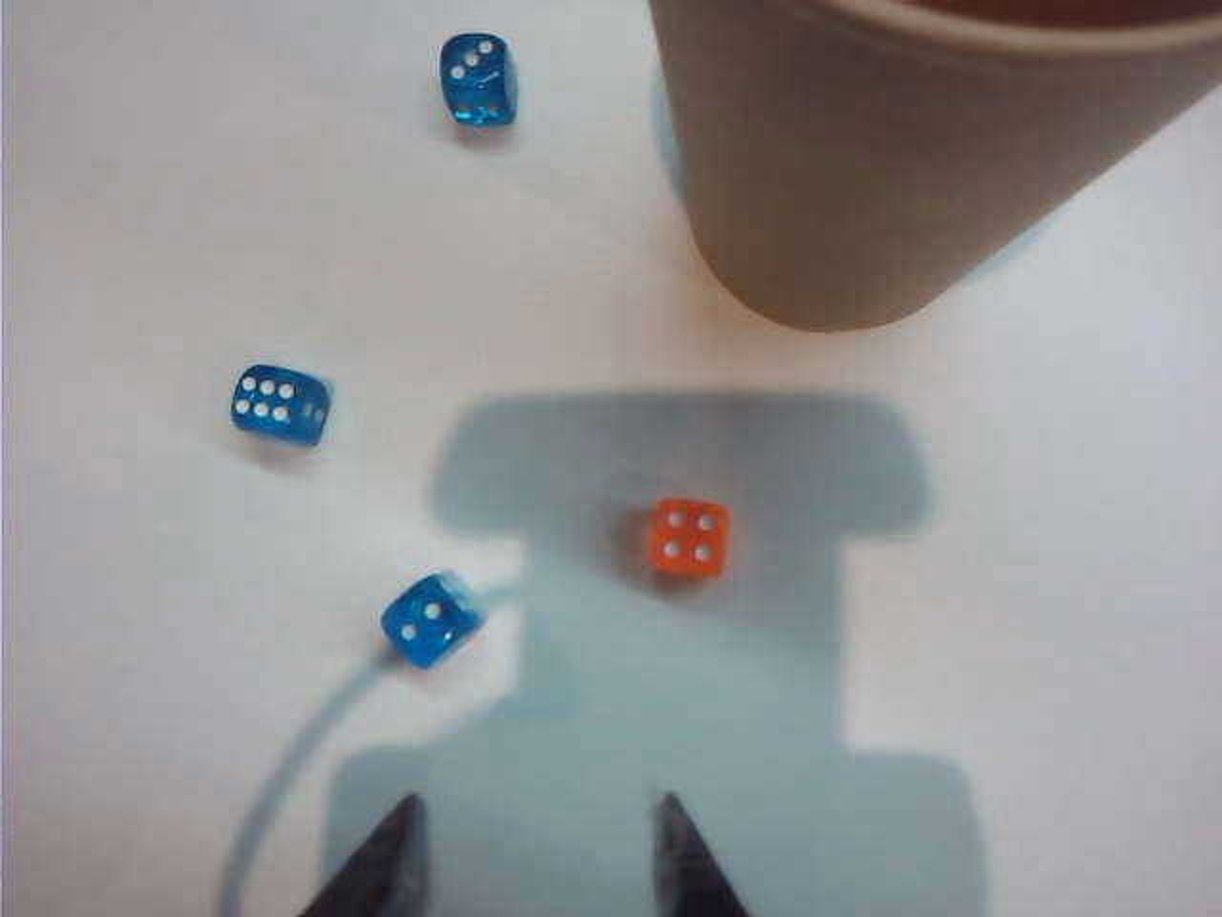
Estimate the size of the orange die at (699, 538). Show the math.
True size ~ 1.2 cm
Edge pixels: (652, 533), (726, 542)
Size in the image = sqrt((726 - 652)**2 + (542 - 533)**2) = 75 px
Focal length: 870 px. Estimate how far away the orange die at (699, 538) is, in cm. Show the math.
Depth = focal length * true size / size in the image = 870 * 1.2 / 75 = 13.9 cm
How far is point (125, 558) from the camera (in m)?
0.153
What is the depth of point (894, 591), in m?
0.144
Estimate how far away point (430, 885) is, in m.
0.140
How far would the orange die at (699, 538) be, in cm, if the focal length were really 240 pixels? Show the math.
Depth = focal length * true size / size in the image = 240 * 1.2 / 75 = 3.8 cm
